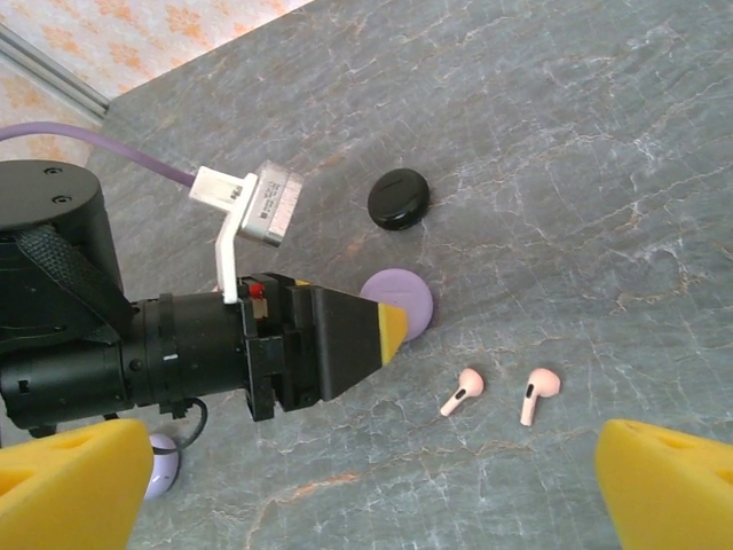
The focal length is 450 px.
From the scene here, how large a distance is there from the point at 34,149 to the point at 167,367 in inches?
28.55

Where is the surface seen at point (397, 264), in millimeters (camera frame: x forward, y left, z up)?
(331, -20, 5)

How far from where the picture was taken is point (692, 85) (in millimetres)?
271

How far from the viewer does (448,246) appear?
0.315m

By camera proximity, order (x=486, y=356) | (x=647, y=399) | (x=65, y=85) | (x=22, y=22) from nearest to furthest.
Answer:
(x=647, y=399)
(x=486, y=356)
(x=22, y=22)
(x=65, y=85)

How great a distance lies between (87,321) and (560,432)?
0.775 ft

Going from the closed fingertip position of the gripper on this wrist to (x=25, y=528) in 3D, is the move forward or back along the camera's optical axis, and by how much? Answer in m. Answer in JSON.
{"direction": "back", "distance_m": 0.031}

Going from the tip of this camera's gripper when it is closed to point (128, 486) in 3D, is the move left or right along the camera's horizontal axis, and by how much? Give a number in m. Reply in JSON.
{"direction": "left", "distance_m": 0.047}

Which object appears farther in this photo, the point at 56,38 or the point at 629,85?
the point at 56,38

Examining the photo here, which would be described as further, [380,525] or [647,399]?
[380,525]

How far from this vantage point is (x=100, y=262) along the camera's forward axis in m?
0.186

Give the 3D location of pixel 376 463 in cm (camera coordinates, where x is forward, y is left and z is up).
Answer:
(28.3, -0.3, -12.2)

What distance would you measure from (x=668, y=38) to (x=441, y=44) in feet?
0.579

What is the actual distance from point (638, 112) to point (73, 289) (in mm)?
324

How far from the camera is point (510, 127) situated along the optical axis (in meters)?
0.326

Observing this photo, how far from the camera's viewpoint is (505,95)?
0.338m

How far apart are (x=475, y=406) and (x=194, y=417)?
24.5 centimetres

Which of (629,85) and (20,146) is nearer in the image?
(629,85)

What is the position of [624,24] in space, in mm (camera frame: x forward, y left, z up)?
(310, -177, 172)

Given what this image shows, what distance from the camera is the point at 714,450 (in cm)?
7.5

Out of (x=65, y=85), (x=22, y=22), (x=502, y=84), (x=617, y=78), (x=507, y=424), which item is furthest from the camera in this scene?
(x=65, y=85)

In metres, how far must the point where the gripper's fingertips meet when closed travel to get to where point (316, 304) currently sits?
0.141

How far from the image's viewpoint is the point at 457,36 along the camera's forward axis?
1.275 feet

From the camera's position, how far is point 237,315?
0.730ft

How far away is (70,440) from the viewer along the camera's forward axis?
8.0 cm

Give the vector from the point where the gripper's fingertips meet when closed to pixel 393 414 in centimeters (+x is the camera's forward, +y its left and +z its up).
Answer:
(19.6, -1.4, -5.7)
